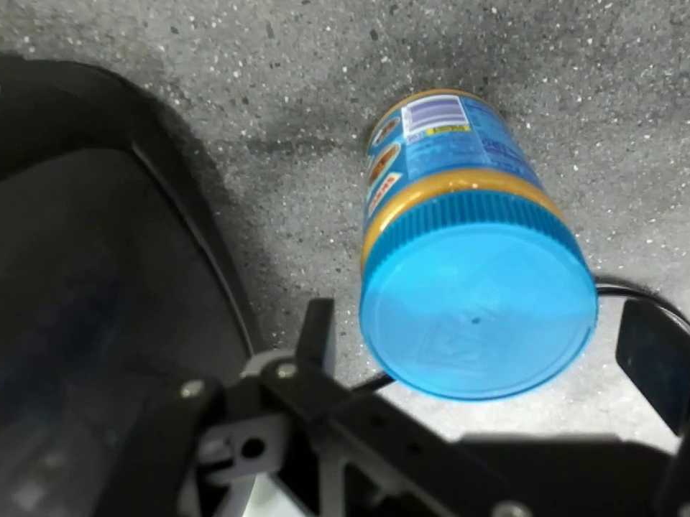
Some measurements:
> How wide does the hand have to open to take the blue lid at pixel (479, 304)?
2.7 inches
